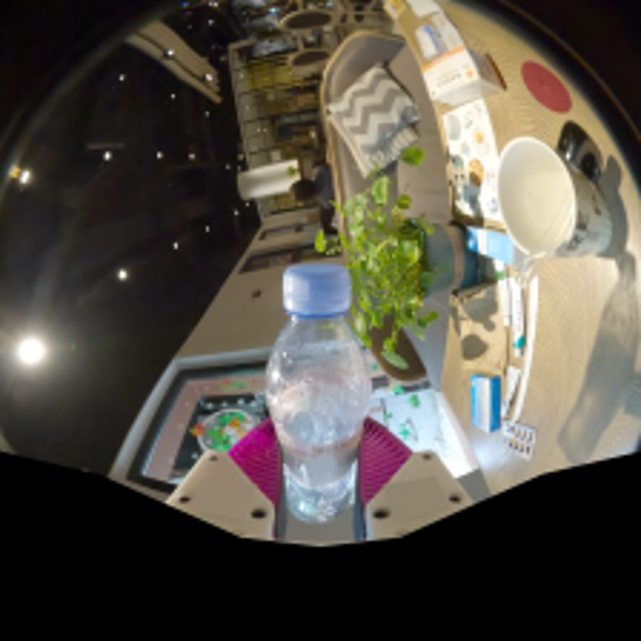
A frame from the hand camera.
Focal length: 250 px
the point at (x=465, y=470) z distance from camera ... 874 millimetres
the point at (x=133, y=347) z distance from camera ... 1846 millimetres
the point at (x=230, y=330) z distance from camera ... 2222 millimetres
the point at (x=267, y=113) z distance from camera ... 4304 millimetres
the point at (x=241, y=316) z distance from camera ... 2445 millimetres
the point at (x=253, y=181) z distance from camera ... 4534 millimetres
